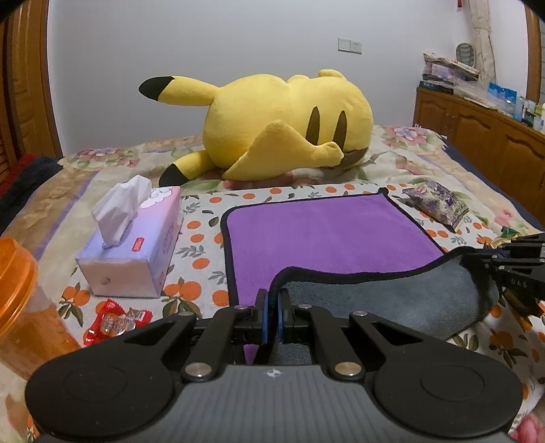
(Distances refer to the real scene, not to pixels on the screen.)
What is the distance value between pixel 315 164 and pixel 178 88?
1.050 ft

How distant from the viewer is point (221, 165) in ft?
1.740

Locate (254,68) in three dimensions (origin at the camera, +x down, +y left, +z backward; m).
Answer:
(-1.005, 0.125, -1.285)

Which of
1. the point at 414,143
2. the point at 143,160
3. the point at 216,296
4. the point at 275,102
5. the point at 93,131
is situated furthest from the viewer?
the point at 93,131

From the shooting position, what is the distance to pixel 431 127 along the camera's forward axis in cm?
144.7

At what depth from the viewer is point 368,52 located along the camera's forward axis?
1.293 m

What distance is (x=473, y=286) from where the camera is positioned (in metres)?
0.214

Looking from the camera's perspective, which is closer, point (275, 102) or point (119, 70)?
point (275, 102)

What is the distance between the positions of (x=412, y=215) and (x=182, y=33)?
153.2 centimetres

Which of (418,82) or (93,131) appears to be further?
(418,82)

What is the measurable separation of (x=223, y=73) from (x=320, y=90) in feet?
3.593

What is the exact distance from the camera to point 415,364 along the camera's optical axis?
0.056 m

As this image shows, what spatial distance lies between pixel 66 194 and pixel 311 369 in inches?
24.69

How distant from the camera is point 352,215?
1.248 feet

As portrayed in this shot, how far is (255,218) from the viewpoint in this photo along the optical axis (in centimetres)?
36.6

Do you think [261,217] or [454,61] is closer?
[261,217]

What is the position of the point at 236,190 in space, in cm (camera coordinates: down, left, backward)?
(-8.9, 7.7, -49.3)

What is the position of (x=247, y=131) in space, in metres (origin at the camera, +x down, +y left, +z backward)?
(-0.197, 0.053, -0.451)

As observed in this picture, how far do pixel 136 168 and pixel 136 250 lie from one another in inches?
19.07

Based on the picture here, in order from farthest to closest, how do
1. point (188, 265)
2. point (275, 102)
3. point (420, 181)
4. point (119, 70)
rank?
1. point (119, 70)
2. point (420, 181)
3. point (275, 102)
4. point (188, 265)

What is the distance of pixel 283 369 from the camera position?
6.0 centimetres

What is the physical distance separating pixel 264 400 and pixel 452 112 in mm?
1837

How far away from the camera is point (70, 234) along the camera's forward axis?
0.338 meters
